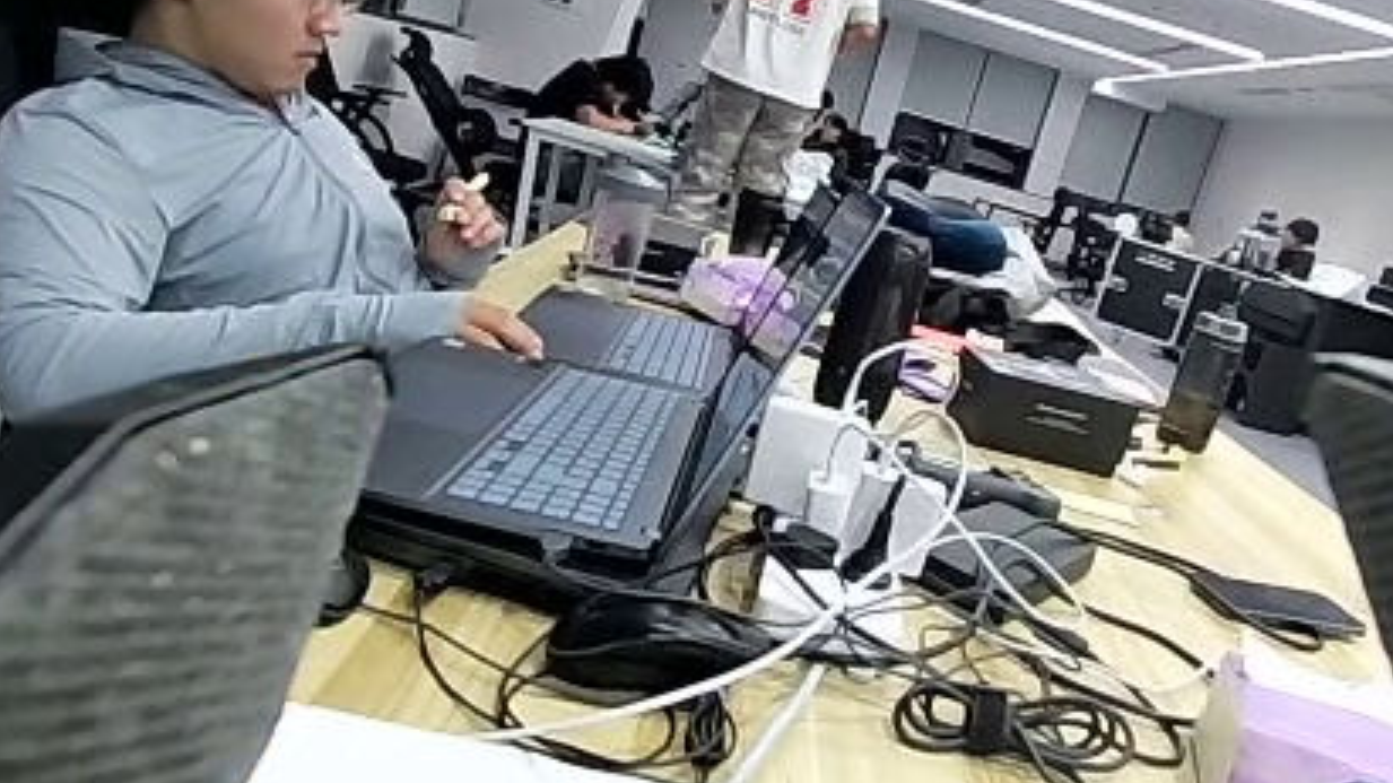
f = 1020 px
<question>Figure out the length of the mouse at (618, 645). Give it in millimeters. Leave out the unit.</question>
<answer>118</answer>
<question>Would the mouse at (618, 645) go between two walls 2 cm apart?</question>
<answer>No.</answer>
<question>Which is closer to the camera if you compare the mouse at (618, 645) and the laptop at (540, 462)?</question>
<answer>mouse</answer>
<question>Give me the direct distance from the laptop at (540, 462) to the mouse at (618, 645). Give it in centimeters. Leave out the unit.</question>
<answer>23.2</answer>
